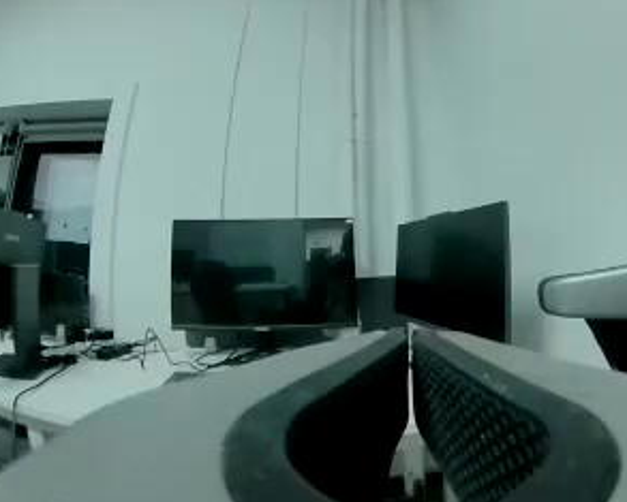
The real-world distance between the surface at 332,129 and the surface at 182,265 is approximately 32.3 inches.
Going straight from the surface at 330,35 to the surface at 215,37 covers 22.8 inches.
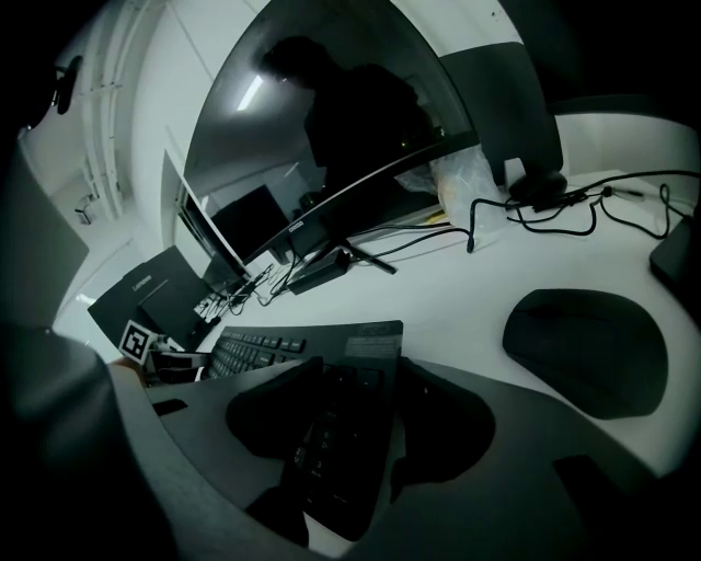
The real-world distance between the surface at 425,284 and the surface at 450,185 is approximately 5.5 inches.
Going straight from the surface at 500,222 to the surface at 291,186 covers 12.3 inches.
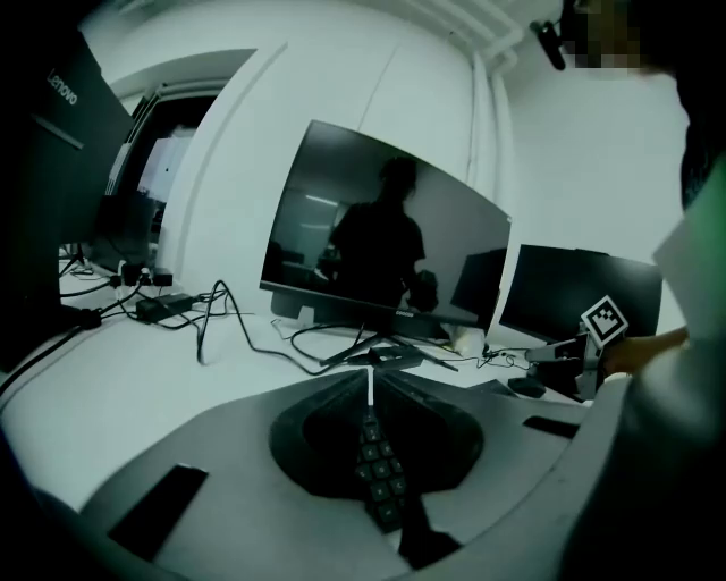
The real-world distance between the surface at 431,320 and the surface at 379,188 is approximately 12.7 inches.
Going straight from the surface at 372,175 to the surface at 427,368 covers 17.5 inches.
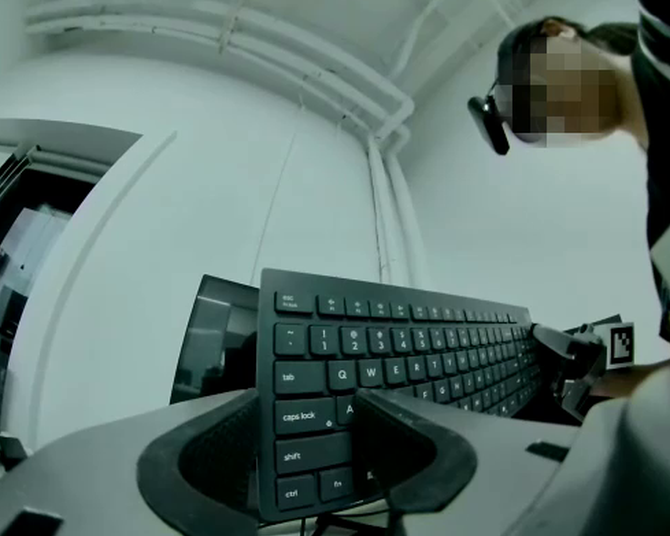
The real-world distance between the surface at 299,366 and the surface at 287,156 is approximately 41.3 inches.
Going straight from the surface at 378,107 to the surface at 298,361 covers 70.7 inches.
